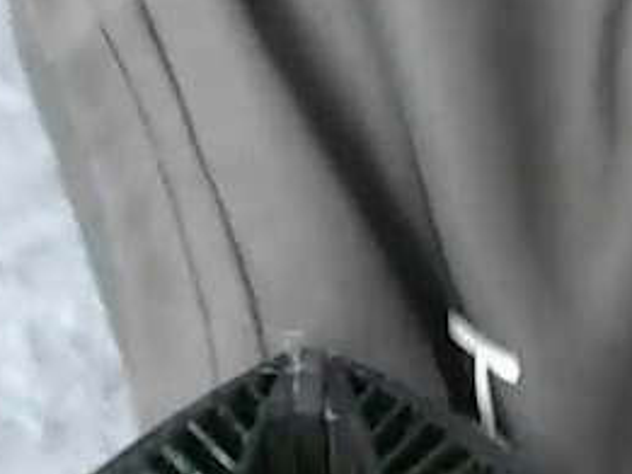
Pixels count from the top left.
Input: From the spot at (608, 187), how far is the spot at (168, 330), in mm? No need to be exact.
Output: 62 mm
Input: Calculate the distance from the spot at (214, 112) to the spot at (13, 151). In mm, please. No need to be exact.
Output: 33 mm
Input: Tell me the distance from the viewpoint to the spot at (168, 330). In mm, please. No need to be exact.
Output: 147 mm
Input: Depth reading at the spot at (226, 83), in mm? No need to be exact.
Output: 148 mm
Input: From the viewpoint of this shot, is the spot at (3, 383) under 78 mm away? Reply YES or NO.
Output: NO
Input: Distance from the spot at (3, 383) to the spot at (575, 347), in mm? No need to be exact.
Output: 80 mm
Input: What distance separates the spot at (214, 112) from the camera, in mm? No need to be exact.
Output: 148 mm
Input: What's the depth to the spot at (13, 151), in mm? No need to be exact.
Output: 162 mm
